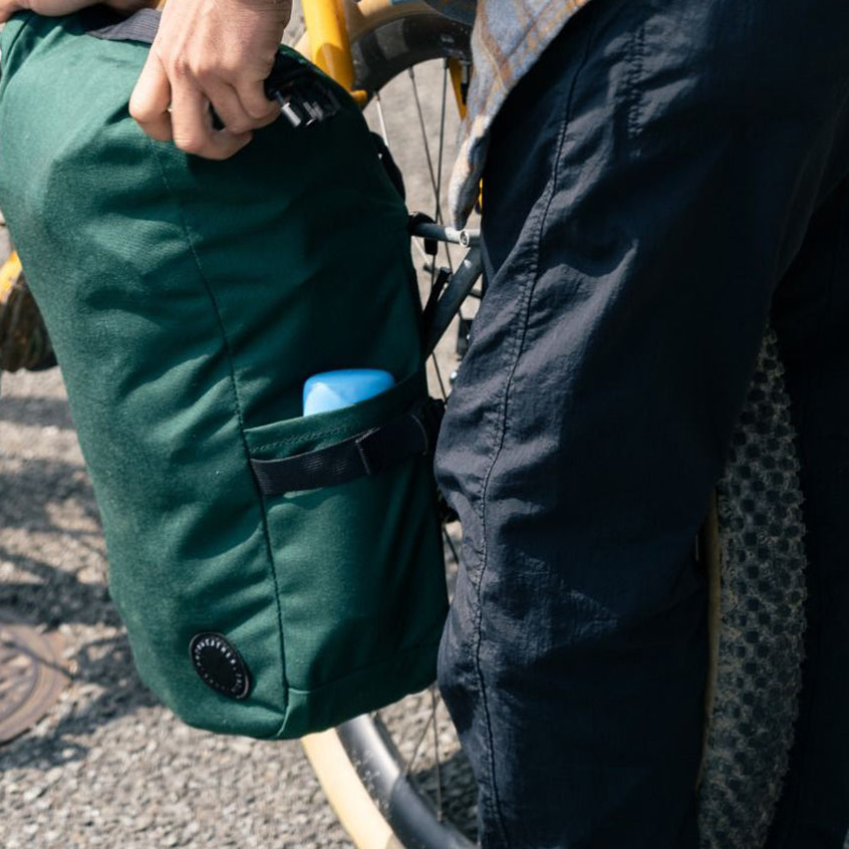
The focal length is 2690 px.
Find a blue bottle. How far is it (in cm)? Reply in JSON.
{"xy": [343, 389], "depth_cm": 173.3}
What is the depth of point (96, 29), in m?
1.821
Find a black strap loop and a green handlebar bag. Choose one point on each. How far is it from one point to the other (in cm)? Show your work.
Black strap loop: pixel (354, 453), depth ≈ 173.0 cm
Green handlebar bag: pixel (219, 381), depth ≈ 173.2 cm
Gap in the image plane ≈ 9.8 cm
Depth gap = 173.2 − 173.0 = 0.2 cm
Distance = √(gap in the image plane² + depth gap²) = √(9.8² + 0.2²) = 9.8 cm
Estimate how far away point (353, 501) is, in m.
1.737
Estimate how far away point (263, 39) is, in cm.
158.5
